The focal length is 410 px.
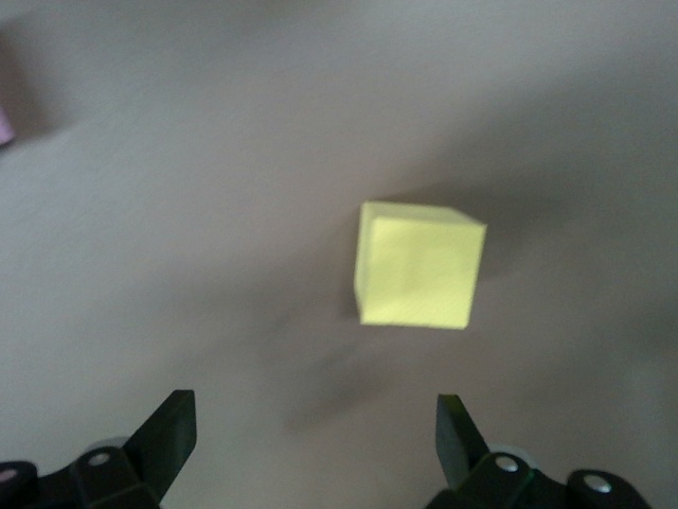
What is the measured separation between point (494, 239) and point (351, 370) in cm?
14.1

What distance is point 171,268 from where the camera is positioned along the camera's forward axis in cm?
27.7

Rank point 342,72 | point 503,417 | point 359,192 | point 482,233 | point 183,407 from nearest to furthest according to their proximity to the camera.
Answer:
point 183,407
point 482,233
point 342,72
point 359,192
point 503,417

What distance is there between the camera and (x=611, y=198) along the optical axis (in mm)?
279

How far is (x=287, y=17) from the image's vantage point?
23.5 cm

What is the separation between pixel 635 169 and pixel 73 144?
14.29 inches

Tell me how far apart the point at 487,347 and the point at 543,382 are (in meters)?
0.06

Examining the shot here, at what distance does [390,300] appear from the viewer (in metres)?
0.23

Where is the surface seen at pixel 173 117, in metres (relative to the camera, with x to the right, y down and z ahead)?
(-0.103, -0.086, 0.248)

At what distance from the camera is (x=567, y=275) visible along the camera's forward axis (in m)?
0.29

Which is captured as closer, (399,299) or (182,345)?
(399,299)

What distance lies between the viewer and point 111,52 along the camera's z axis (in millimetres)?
235

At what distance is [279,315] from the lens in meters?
0.29

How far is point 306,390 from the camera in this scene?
0.31 m

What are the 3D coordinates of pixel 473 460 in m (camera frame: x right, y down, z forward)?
(0.037, 0.056, 0.114)

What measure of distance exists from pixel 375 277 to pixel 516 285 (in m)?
0.13

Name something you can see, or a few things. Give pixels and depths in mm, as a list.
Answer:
- lone yellow cube (421, 266): 219 mm
